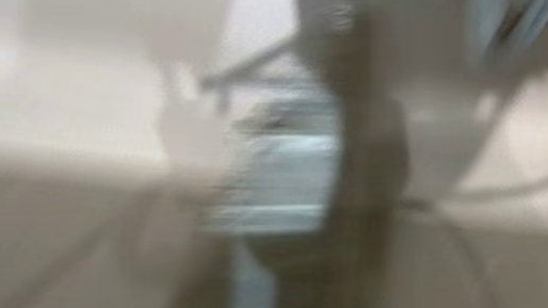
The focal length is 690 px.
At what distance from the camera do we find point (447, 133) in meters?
0.338

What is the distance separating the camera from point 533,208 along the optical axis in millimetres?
354

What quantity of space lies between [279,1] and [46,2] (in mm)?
100

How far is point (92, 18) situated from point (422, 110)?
156mm

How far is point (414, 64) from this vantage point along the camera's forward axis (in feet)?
1.050

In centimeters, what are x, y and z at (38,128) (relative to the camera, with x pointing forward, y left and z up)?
(35.2, 10.7, 1.4)

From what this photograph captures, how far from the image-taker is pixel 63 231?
1.104ft

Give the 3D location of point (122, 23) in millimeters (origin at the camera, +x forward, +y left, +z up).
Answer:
(322, 66, 59)

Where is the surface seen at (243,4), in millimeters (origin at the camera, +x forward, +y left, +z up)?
(312, 14, 67)

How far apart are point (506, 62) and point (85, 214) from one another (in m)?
0.208

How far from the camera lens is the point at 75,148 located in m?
0.356

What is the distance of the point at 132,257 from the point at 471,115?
168 millimetres

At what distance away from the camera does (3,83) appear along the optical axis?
342mm

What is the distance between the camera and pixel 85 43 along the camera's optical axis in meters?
0.329

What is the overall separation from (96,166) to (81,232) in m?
0.037

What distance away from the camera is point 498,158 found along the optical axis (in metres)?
0.342

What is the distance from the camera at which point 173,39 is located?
1.062ft

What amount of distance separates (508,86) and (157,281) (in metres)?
0.181
